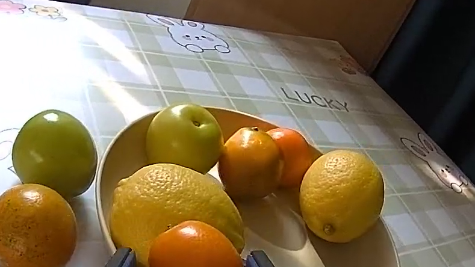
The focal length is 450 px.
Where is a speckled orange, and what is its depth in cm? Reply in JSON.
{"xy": [30, 231], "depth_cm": 18.3}
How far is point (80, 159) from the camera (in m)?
0.225
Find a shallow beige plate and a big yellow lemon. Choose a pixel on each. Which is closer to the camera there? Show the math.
Shallow beige plate: pixel (384, 258), depth ≈ 26.3 cm
Big yellow lemon: pixel (176, 207), depth ≈ 19.3 cm
Comparison: 19.3 < 26.3
Answer: big yellow lemon
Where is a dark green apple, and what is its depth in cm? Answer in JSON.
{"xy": [54, 151], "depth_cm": 21.6}
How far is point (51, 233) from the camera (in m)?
0.187
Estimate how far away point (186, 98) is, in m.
0.365
